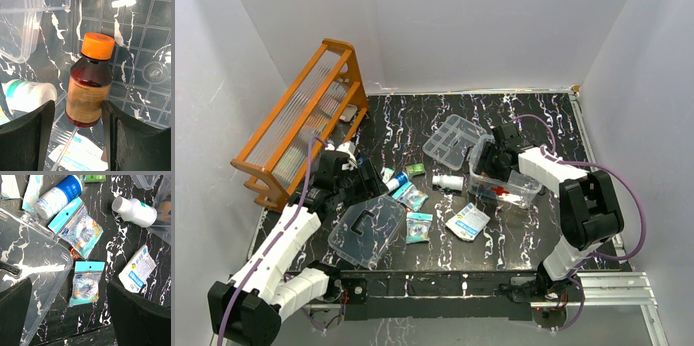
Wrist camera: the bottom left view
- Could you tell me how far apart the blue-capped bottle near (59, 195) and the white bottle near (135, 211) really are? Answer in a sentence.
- The blue-capped bottle near (59, 195) and the white bottle near (135, 211) sit about 6 inches from each other.
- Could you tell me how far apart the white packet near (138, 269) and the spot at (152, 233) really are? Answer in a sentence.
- The white packet near (138, 269) and the spot at (152, 233) sit about 4 inches from each other.
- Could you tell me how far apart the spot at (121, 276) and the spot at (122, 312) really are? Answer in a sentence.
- The spot at (121, 276) and the spot at (122, 312) sit about 10 inches from each other.
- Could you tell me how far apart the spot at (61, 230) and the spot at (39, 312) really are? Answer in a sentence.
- The spot at (61, 230) and the spot at (39, 312) sit about 6 inches from each other.
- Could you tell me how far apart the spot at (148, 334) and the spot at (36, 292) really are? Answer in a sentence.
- The spot at (148, 334) and the spot at (36, 292) sit about 9 inches from each other.
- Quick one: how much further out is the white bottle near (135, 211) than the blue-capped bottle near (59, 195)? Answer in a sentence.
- Relative to the blue-capped bottle near (59, 195), the white bottle near (135, 211) is further back by 3 inches.
